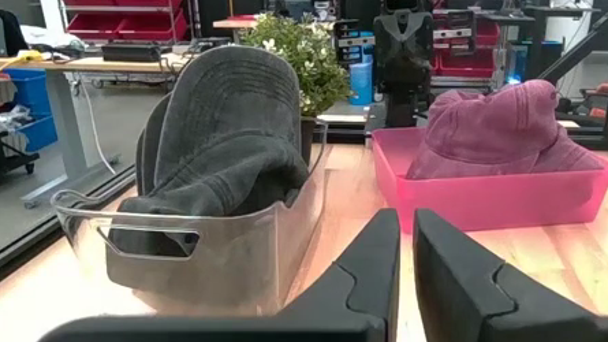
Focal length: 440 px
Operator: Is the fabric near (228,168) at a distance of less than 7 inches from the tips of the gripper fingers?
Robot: no
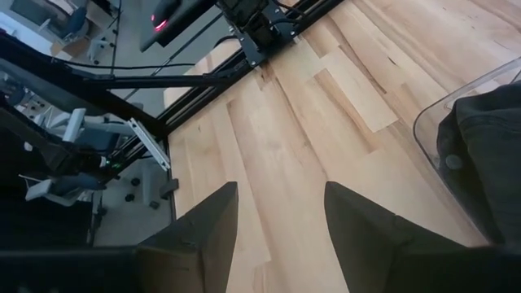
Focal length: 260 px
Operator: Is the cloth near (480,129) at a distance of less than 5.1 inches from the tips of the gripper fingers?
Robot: no
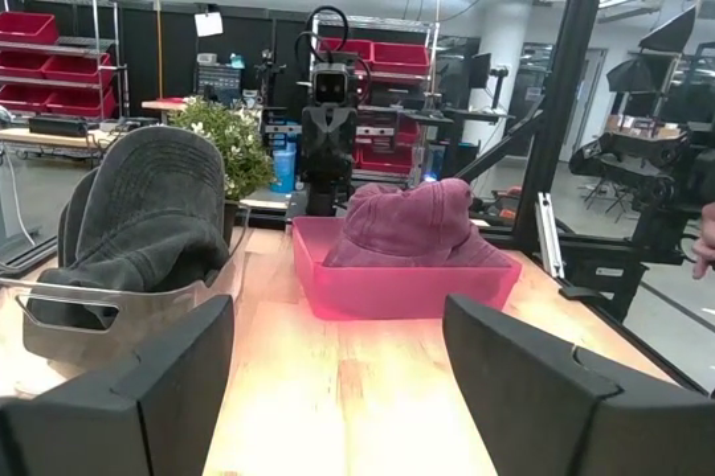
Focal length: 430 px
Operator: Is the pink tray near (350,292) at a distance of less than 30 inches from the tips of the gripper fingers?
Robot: yes
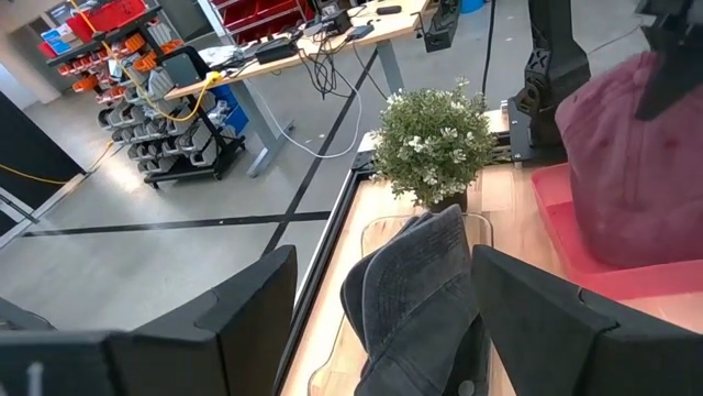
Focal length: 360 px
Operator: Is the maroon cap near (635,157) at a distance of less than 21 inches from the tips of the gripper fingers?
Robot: yes
